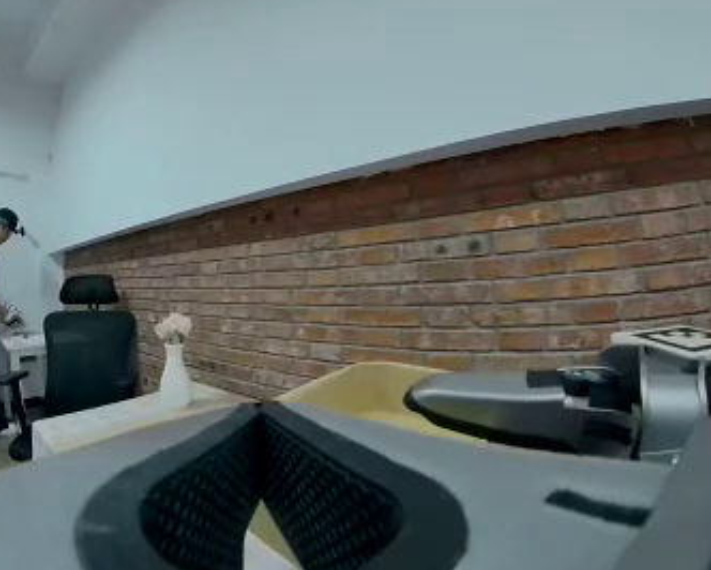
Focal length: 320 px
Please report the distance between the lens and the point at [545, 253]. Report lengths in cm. 79.8 centimetres.
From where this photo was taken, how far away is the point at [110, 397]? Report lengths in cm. Depth: 131.7 centimetres.
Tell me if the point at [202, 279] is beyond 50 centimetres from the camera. yes
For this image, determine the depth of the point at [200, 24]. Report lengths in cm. Depth: 106.8 centimetres.
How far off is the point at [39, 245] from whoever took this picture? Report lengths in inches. 76.3 inches or so.
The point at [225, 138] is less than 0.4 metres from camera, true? no
